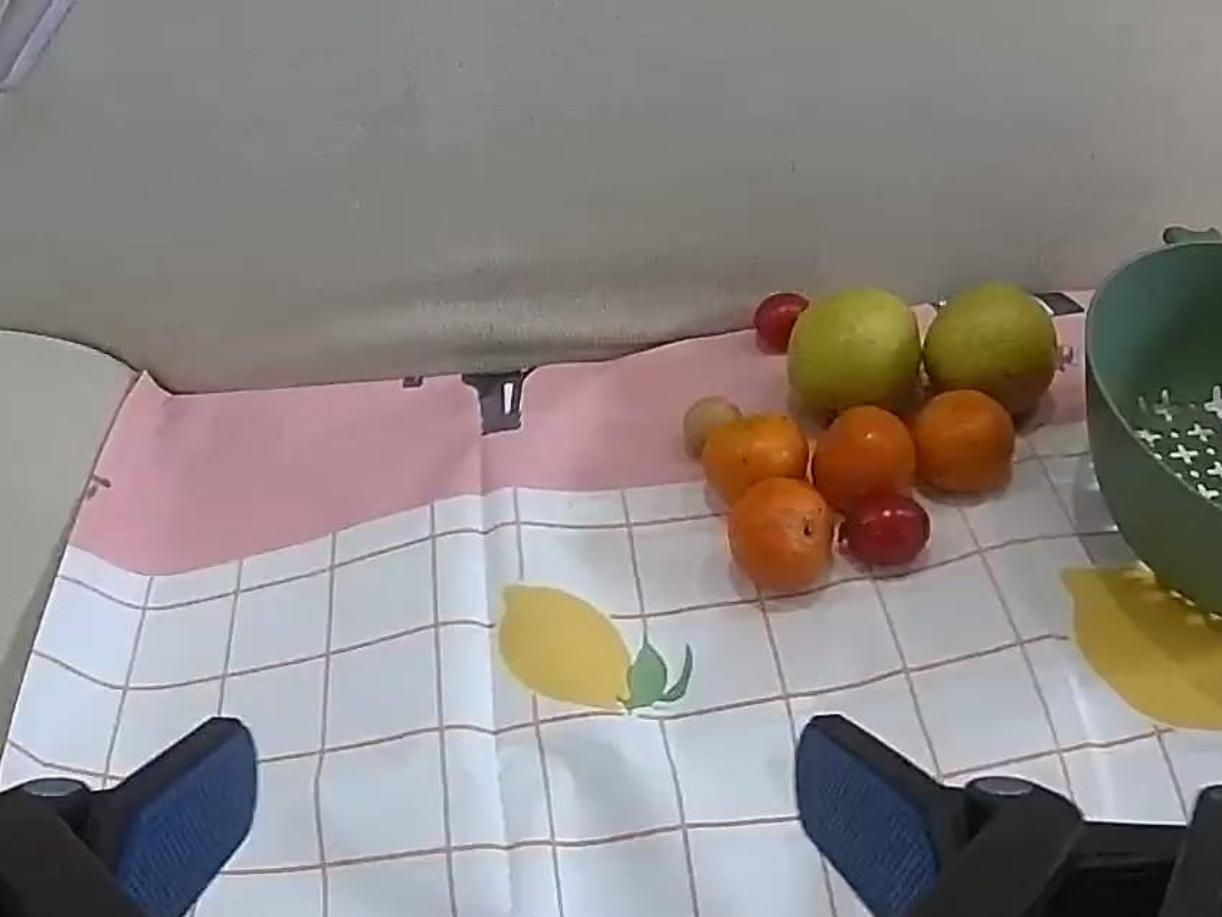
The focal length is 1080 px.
If this photo were cropped to just its left half, would most of the red tomato near (890, 527) survive the crop?

no

For a person standing where the camera is and facing the same way, which hand, left or right, is nearer to the red tomato near (890, 527)?

right

